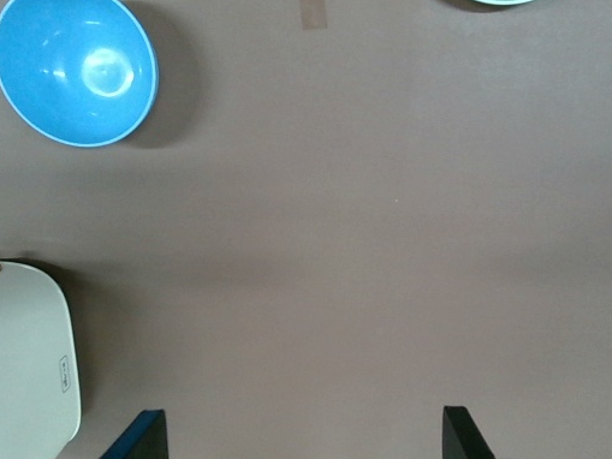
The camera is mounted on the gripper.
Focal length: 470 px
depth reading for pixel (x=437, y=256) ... 19.8 inches
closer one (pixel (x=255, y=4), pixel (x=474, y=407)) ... pixel (x=255, y=4)
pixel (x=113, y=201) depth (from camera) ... 19.7 inches
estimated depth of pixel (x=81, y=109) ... 18.3 inches
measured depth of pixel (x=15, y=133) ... 19.2 inches
